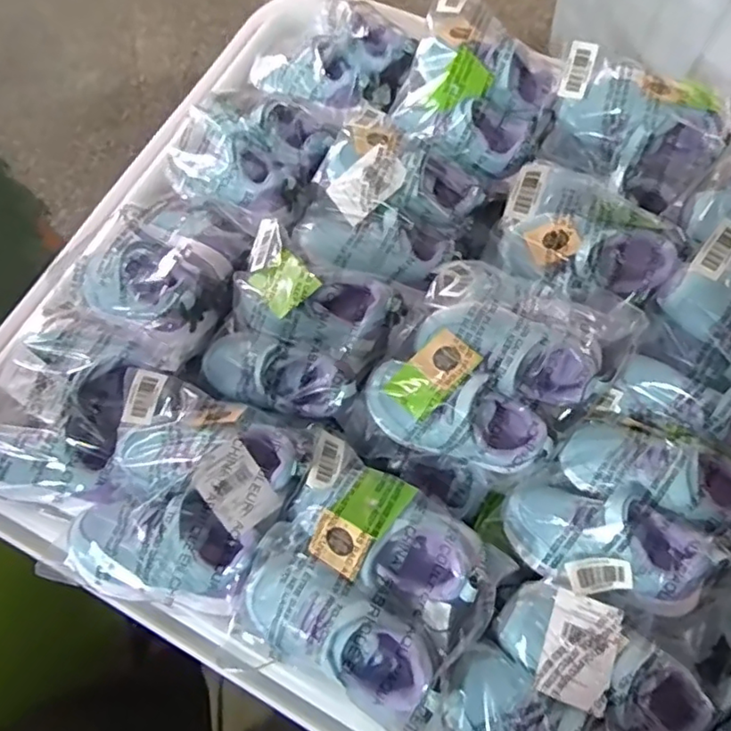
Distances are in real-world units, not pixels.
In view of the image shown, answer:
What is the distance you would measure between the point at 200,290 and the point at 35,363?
0.569 ft

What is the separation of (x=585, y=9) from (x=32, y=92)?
1.452m

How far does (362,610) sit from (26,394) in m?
0.392

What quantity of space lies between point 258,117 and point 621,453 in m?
0.502

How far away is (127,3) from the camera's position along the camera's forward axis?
185.4 centimetres

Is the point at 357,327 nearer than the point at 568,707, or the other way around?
the point at 568,707

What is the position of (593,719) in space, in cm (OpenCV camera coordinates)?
(15.9, 24.8, 41.3)

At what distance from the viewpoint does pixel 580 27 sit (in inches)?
55.76

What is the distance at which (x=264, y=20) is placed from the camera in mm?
779

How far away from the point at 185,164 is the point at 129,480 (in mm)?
342

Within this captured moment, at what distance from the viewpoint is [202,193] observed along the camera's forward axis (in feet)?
2.107

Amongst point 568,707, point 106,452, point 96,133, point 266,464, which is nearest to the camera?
point 568,707

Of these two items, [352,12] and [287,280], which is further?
[352,12]

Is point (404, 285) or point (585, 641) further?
point (404, 285)

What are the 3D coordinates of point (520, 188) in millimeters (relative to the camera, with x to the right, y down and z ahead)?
(137, -157, 523)

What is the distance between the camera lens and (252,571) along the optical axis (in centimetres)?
47.8

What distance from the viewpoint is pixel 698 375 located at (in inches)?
20.59

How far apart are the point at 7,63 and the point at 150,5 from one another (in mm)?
486

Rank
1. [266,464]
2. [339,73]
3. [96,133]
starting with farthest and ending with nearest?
1. [96,133]
2. [339,73]
3. [266,464]

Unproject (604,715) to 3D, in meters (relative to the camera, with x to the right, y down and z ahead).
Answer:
(0.169, 0.247, 0.416)

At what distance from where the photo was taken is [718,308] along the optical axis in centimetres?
51.5

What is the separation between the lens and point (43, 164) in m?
1.582

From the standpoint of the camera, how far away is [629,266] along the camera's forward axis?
54.8 cm
